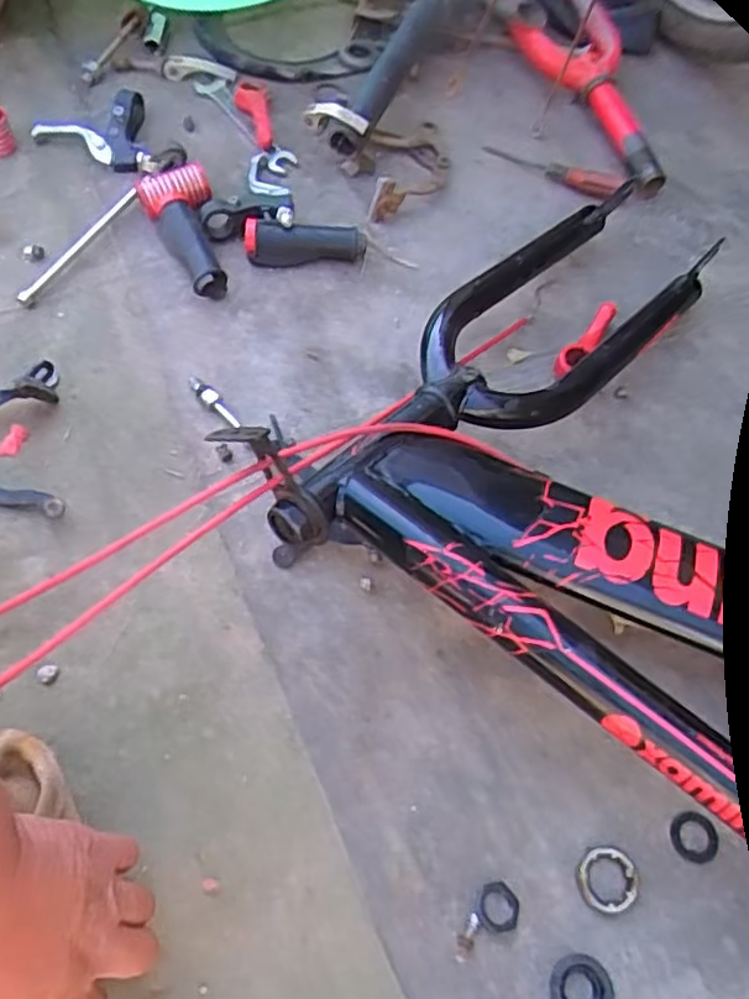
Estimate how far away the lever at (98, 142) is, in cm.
70.2
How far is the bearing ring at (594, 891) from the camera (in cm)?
46.4
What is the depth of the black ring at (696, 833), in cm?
48.0
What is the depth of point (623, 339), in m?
0.565
